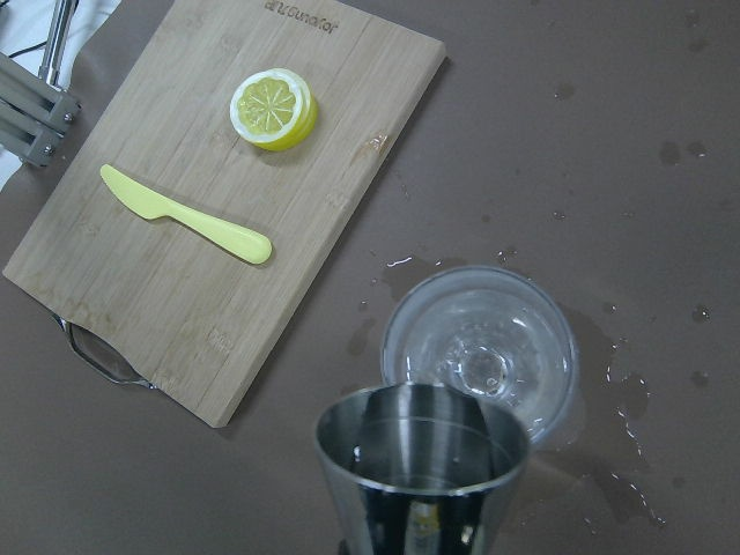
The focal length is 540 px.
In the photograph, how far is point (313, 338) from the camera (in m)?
0.39

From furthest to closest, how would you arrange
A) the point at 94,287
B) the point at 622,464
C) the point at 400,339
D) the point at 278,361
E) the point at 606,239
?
the point at 94,287, the point at 278,361, the point at 606,239, the point at 622,464, the point at 400,339

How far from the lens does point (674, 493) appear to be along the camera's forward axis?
1.062 ft

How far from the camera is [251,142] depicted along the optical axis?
40.6 centimetres

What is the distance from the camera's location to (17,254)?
44.9 cm

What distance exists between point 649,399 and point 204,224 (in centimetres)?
33.0

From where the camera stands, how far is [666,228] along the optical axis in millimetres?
354

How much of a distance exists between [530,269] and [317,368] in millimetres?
165

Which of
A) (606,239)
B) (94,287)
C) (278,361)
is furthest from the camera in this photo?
(94,287)

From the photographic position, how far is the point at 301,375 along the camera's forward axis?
1.282ft

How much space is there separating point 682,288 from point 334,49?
11.97 inches

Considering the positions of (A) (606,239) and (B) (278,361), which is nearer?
(A) (606,239)

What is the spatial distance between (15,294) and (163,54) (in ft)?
0.79

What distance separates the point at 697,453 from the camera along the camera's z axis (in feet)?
1.07

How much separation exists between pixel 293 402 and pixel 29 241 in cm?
26.7

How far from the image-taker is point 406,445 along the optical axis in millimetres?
187

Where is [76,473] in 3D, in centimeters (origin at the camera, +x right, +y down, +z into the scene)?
(-22.7, 14.9, 41.5)

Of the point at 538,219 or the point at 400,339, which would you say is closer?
the point at 400,339

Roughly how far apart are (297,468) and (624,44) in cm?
38.2

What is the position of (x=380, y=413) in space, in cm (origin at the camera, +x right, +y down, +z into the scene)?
(0.4, 4.6, 18.6)

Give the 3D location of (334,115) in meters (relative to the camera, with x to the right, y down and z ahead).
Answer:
(-0.027, -0.126, 0.409)

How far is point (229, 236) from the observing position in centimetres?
40.0
